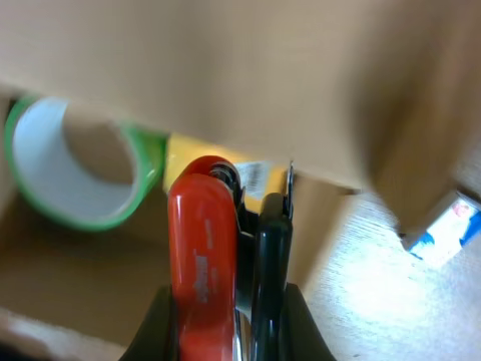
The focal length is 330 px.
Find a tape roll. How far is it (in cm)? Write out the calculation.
Position in the image: (86, 199)
Edge pixels: (56, 221), (89, 132)
Apparent size = √((89 - 56)² + (221 - 132)²) = 95 px
Physical size ≈ 6.7 cm
Depth = focal length · physical size / apparent size = 330 · 6.7 / 95 = 23.3 cm
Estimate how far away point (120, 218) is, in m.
0.211
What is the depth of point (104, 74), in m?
0.118
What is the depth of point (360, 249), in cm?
25.2
